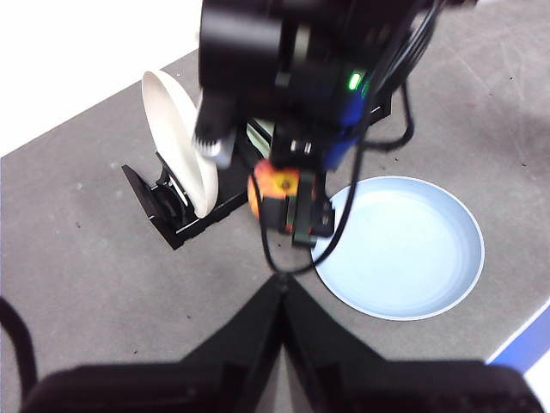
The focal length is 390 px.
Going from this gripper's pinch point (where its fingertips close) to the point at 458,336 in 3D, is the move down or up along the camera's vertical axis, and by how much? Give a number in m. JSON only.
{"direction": "down", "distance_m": 0.108}

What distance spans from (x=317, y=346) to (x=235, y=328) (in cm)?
2.0

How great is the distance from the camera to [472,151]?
1.804 ft

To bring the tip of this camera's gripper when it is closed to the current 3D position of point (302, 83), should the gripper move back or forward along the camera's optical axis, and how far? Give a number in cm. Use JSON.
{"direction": "forward", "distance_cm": 10.4}

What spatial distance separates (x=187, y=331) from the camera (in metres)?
0.473

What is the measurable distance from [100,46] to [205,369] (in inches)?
32.47

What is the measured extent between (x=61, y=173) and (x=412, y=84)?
61.6 centimetres

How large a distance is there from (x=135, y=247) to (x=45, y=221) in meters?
0.178

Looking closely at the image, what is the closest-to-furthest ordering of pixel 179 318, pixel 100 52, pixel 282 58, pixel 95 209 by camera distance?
pixel 282 58
pixel 179 318
pixel 95 209
pixel 100 52

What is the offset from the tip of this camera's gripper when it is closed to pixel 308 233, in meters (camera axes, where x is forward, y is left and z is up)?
(0.186, -0.020, 0.009)

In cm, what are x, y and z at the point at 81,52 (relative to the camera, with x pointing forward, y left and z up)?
(72.6, 37.0, 28.6)

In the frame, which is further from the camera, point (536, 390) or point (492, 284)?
point (492, 284)

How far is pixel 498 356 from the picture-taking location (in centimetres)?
40.0

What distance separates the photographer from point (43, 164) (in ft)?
2.306

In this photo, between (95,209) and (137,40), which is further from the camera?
(137,40)

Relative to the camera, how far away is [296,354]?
0.094 m

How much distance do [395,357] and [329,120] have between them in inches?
11.21

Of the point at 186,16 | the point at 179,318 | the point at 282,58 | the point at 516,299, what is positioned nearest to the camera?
the point at 282,58

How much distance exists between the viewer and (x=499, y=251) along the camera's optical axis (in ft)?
1.508

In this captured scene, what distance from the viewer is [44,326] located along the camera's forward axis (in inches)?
20.16

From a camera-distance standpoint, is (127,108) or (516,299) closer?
(516,299)

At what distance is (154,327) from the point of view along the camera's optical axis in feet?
1.588

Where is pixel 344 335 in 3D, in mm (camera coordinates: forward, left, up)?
(88, -14, -29)

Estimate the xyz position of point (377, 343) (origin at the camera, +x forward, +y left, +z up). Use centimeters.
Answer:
(42.6, -10.5, -14.8)

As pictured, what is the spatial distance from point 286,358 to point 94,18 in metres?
0.780

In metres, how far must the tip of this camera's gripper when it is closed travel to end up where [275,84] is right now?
0.144

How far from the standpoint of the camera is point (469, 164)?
0.538 metres
